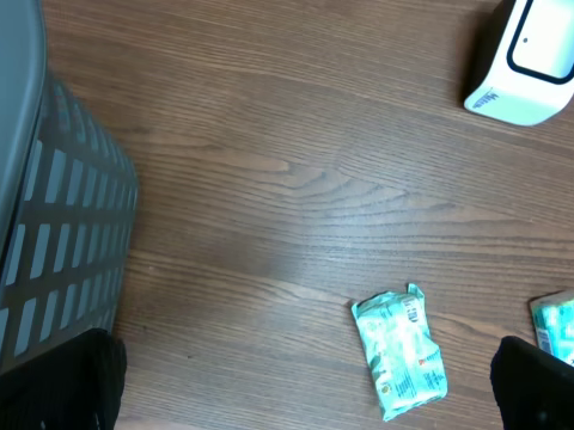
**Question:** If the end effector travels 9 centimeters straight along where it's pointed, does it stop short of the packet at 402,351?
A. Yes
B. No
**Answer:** A

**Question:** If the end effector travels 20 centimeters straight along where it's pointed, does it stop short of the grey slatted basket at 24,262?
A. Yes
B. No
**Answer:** B

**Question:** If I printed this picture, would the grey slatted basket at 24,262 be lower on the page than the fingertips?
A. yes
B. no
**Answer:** B

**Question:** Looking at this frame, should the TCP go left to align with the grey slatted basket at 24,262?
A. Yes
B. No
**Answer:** A

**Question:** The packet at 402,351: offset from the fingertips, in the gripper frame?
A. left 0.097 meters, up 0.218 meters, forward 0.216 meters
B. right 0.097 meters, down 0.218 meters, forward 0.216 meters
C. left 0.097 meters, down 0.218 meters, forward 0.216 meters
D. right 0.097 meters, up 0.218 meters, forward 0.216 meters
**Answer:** B

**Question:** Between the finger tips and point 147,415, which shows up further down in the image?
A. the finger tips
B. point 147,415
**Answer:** B

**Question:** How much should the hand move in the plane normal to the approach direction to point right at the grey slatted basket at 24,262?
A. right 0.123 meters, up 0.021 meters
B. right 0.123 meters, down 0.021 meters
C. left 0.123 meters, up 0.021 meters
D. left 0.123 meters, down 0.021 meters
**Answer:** D

